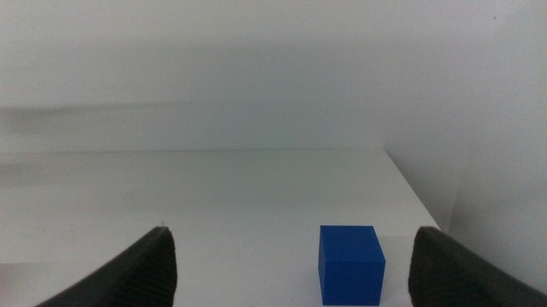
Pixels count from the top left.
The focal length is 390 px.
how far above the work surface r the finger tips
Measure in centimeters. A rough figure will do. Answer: 18
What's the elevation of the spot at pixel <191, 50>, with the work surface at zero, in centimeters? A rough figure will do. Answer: 17
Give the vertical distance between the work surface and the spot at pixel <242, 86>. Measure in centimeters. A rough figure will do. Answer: 11
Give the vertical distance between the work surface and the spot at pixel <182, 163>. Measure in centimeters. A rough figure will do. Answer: 0
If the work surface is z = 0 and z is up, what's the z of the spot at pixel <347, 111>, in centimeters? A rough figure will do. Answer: 7
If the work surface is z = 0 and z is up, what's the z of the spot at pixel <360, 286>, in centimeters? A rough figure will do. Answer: 3
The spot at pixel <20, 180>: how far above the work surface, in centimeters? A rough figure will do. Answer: 0
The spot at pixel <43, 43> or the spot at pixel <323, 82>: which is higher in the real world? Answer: spot at pixel <43, 43>
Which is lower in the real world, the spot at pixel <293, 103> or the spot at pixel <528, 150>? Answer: spot at pixel <528, 150>
